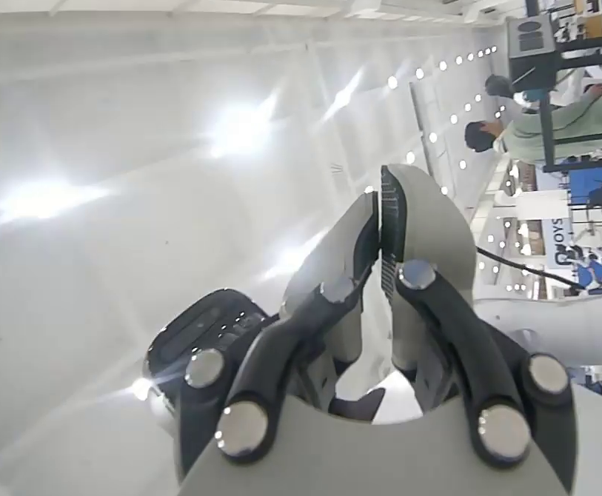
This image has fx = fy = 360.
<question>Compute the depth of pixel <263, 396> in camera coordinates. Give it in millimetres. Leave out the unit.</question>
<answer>70</answer>
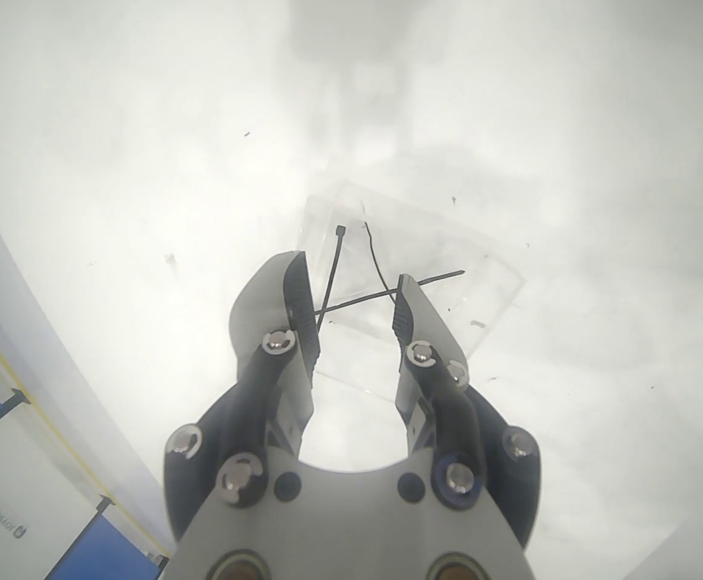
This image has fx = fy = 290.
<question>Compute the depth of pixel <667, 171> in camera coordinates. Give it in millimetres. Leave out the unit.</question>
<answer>119</answer>
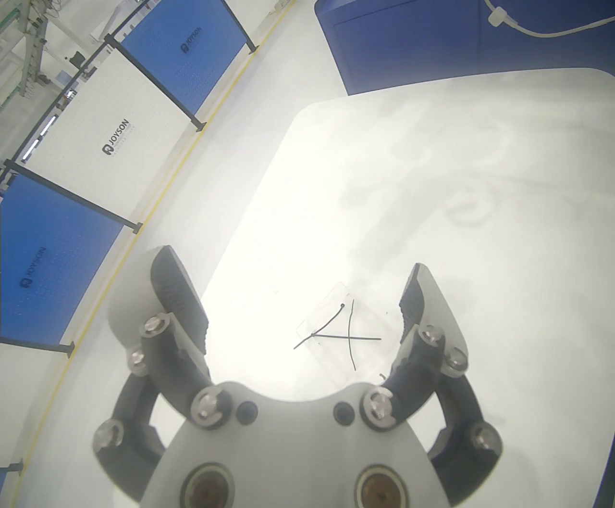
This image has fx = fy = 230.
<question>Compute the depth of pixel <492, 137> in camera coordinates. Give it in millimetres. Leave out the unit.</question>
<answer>320</answer>
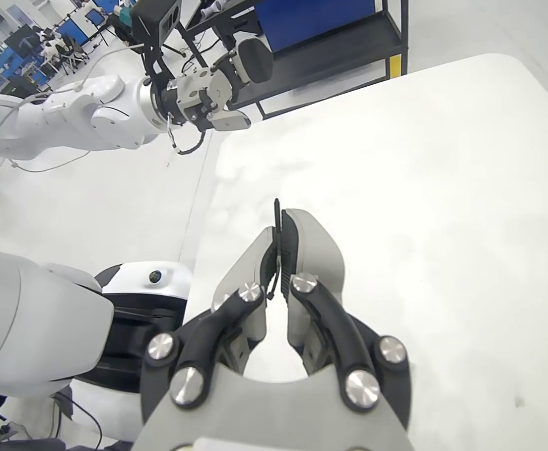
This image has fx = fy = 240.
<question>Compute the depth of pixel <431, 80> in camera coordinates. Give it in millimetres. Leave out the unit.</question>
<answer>419</answer>
